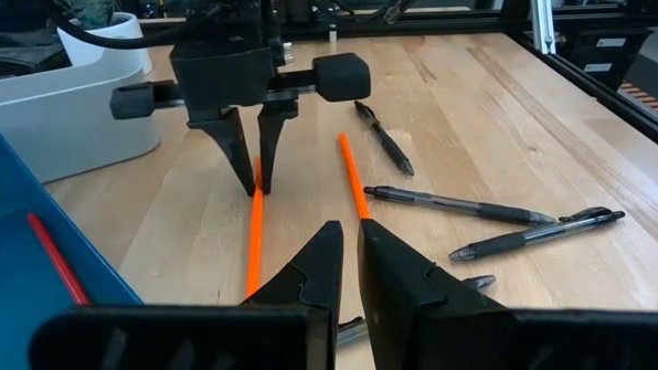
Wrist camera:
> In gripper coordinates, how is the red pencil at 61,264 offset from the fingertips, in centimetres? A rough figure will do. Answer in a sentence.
The displacement from the fingertips to the red pencil at 61,264 in the end-effector frame is 18 centimetres to the left, 8 centimetres down and 11 centimetres forward.
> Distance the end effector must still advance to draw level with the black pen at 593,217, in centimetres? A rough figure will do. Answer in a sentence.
Only counting the approach direction, the black pen at 593,217 is forward of the fingertip plane by 13 centimetres.
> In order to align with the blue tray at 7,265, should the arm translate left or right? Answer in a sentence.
In the photo, the blue tray at 7,265 is found to the left of the gripper.
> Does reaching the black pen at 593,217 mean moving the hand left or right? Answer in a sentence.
Relative to the end effector, the black pen at 593,217 falls on the right.
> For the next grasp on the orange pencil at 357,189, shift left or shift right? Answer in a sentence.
In the photo, the orange pencil at 357,189 is found to the right of the gripper.
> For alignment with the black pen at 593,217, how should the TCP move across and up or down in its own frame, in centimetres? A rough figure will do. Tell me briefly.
You'd move 19 centimetres to the right and 6 centimetres down.
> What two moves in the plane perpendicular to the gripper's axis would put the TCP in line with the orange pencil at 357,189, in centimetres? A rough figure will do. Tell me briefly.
Move 2 centimetres to the right and 6 centimetres down.
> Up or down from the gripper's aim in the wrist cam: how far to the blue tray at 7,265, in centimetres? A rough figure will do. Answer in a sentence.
In the eye-in-hand camera, the up/down gap between the gripper's aim and the blue tray at 7,265 is 9 centimetres down.
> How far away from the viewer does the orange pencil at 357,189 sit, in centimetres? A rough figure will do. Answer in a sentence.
From the viewpoint of this photo, the orange pencil at 357,189 is 29 centimetres away.
